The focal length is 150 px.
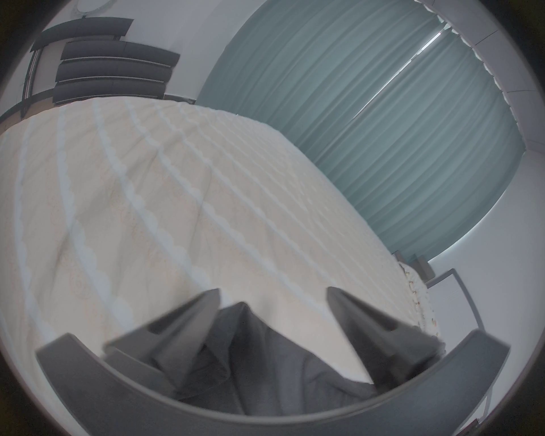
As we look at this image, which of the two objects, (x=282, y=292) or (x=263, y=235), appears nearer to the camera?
(x=282, y=292)

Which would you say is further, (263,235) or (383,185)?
(383,185)

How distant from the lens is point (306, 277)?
22.8cm

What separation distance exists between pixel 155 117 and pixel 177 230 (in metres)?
0.289

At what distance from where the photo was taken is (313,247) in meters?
0.299

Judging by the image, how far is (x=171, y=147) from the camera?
0.697ft

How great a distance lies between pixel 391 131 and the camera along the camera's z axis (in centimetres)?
89.5

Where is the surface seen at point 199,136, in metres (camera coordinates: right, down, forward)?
(-0.165, -0.184, 0.290)

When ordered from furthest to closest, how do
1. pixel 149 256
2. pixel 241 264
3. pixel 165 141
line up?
pixel 165 141, pixel 241 264, pixel 149 256

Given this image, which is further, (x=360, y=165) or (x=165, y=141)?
(x=360, y=165)

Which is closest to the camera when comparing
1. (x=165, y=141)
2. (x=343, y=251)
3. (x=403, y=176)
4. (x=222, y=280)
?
(x=222, y=280)

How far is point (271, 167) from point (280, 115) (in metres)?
1.141

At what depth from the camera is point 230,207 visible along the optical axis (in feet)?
0.724

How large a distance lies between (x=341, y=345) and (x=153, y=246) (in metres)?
0.292

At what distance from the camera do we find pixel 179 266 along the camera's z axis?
0.412ft

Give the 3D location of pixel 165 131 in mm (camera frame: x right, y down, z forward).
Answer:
(-209, -168, 224)

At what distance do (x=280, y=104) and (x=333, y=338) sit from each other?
1.601 meters

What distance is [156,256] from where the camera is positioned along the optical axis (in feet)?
0.380

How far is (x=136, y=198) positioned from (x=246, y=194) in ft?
0.580

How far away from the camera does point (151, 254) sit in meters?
0.113

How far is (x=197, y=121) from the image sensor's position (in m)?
0.327

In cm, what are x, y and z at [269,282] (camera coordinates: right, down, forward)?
(-0.3, 8.4, 18.0)
